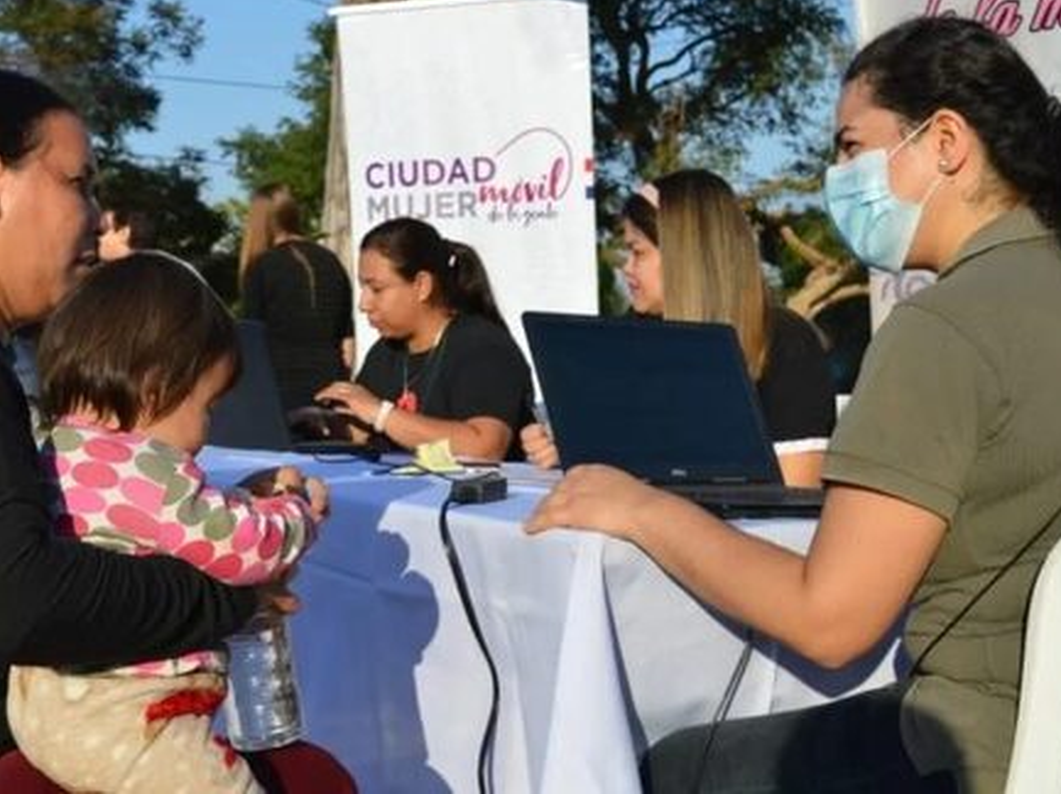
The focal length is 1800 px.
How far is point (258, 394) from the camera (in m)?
3.865
